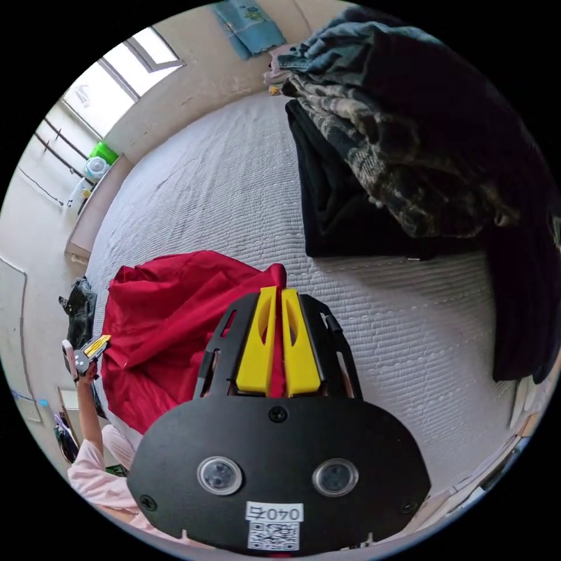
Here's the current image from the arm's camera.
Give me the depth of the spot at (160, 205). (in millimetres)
I'd estimate 440 mm.
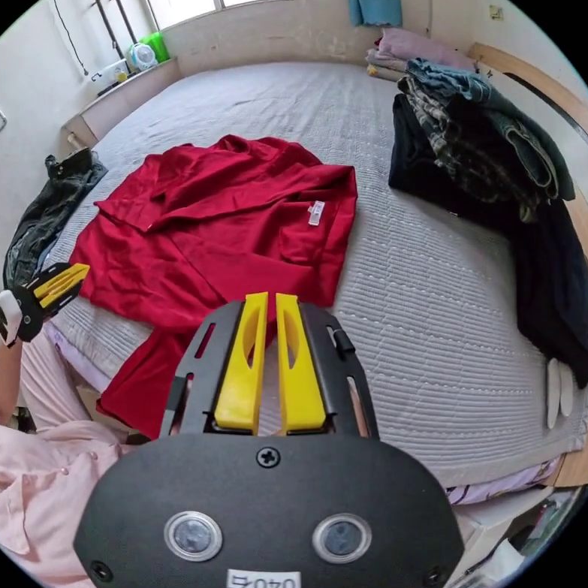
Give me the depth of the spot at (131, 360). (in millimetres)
I'd estimate 265 mm.
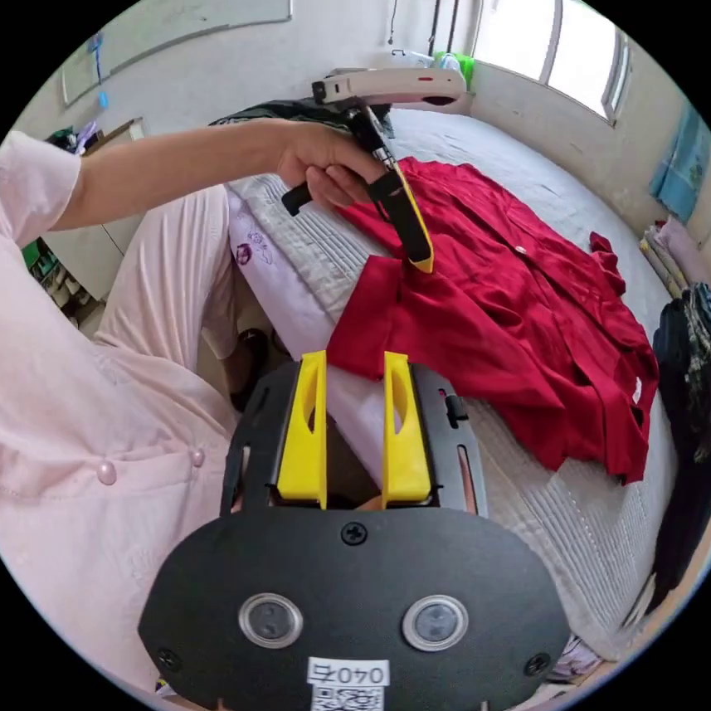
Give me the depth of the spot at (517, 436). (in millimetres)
I'd estimate 195 mm.
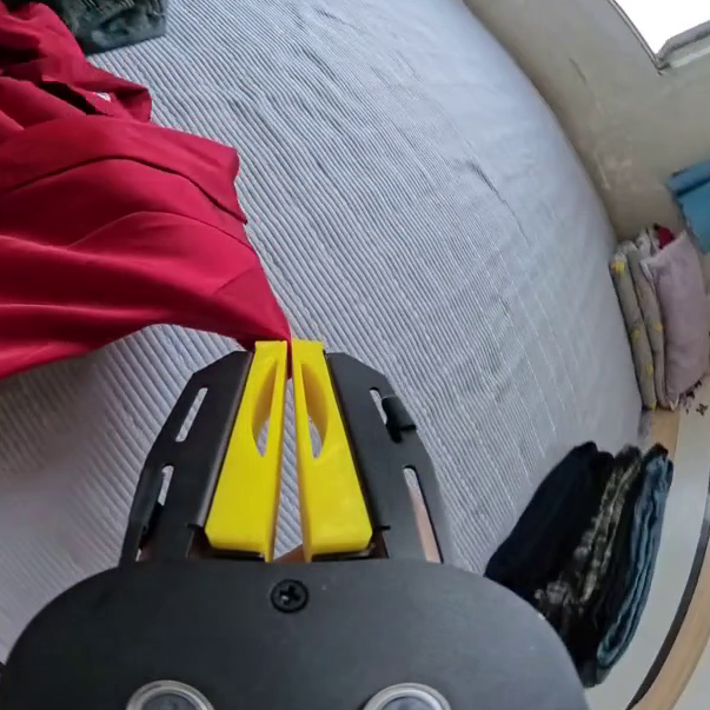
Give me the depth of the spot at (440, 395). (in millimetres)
I'd estimate 460 mm.
